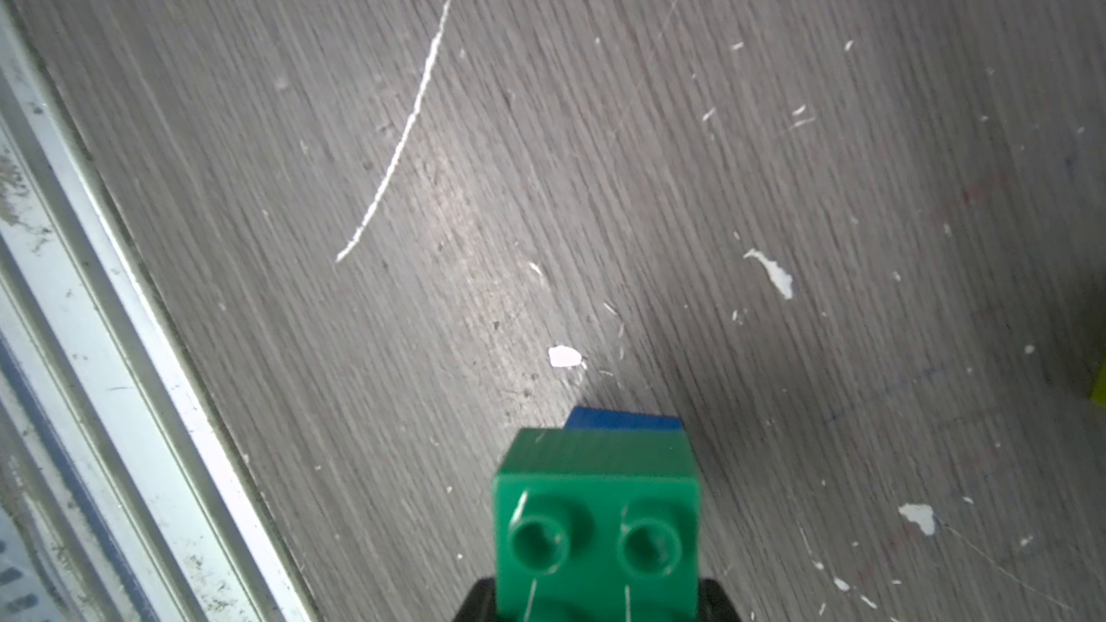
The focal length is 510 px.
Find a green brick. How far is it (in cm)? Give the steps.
Position in the image: (595, 504)
Opposite edges: (497, 596), (697, 596)
Apparent span = 697 - 497 = 200 px
True span ≈ 3.0 cm
Distance = focal length × true span / apparent span = 510 × 3.0 / 200 = 7.7 cm
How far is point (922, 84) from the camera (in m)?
0.12
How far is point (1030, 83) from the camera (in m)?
0.12
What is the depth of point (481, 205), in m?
0.14
